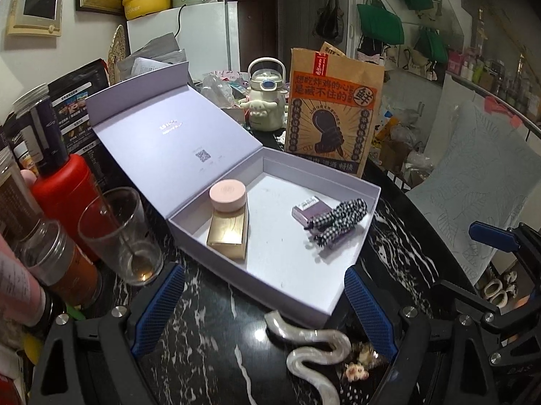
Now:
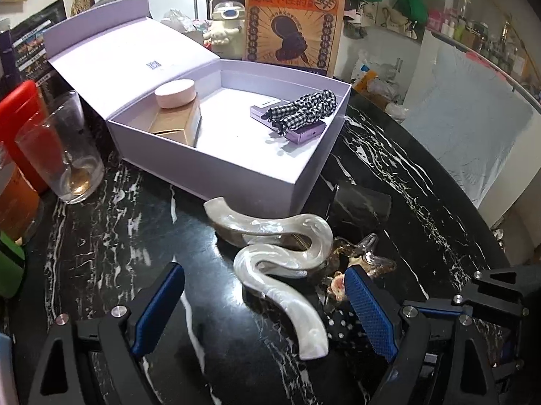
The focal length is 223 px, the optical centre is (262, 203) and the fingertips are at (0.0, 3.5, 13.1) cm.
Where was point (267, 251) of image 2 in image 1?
[308, 353]
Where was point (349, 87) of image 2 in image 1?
[379, 192]
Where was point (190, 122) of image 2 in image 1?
[243, 234]
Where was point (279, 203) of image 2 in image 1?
[317, 320]
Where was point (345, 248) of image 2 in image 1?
[358, 347]
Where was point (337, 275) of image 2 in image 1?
[351, 366]
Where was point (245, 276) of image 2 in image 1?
[293, 369]
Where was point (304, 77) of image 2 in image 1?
[340, 176]
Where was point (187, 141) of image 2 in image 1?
[243, 251]
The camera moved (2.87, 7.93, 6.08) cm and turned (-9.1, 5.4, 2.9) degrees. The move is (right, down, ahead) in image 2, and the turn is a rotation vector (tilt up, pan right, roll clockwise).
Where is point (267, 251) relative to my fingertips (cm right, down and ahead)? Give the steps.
In image 1: (308, 353)
Lens distortion: too large to triangulate
Depth ≈ 12.9 cm
Right of the camera = (x - centre x) * depth / focal length = (267 - 262) * 12.9 / 223 = 0.3 cm
Down from the camera = (y - centre y) * depth / focal length = (251 - 203) * 12.9 / 223 = 2.8 cm
From the fingertips = (right, down, depth) - fingertips = (0.3, 2.8, 12.9) - (0.0, 3.5, 13.1) = (0.3, -0.7, -0.2) cm
Between the fingers? yes
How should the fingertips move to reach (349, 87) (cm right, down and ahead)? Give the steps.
In image 1: (379, 192)
Lens distortion: too large to triangulate
Depth ≈ 24.2 cm
Right of the camera ≈ 11.2 cm
Down from the camera ≈ -14.9 cm
From the fingertips = (right, down, depth) - fingertips = (11.2, -14.9, 24.2) - (0.0, 3.5, 13.1) = (11.2, -18.4, 11.1) cm
Between the fingers? no
